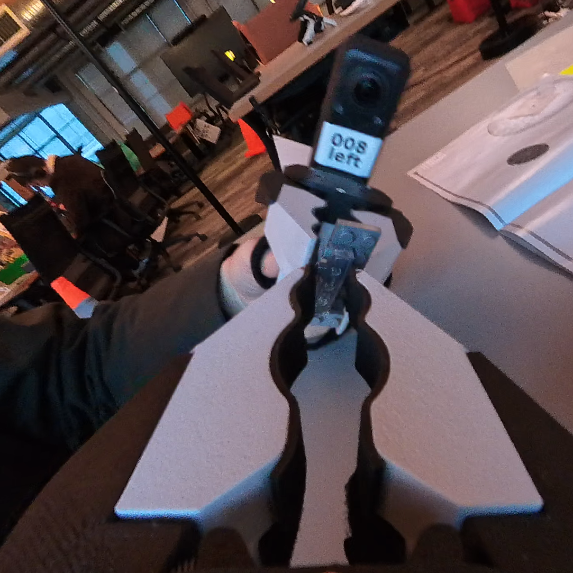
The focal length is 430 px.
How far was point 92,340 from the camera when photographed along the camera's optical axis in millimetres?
424

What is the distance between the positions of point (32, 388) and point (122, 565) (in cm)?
40.6

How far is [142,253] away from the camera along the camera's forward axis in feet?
13.300

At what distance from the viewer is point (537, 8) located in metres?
2.970

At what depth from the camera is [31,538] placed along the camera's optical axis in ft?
0.209

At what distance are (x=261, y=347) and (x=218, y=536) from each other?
0.141ft

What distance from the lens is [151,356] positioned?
37.2 centimetres

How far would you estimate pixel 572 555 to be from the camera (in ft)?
0.170

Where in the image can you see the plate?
[338,264]

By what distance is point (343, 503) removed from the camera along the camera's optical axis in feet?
0.690

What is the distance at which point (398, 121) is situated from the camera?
3.011 metres

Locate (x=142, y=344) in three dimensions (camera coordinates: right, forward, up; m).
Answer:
(-0.119, 0.378, -0.051)

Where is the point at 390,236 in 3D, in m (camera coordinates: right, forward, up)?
(0.055, 0.216, 0.025)
